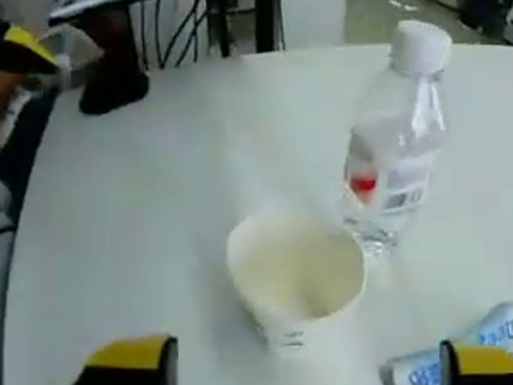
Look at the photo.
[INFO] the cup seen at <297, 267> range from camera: 216 millimetres
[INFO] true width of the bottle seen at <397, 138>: 52 millimetres
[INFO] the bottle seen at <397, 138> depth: 194 millimetres
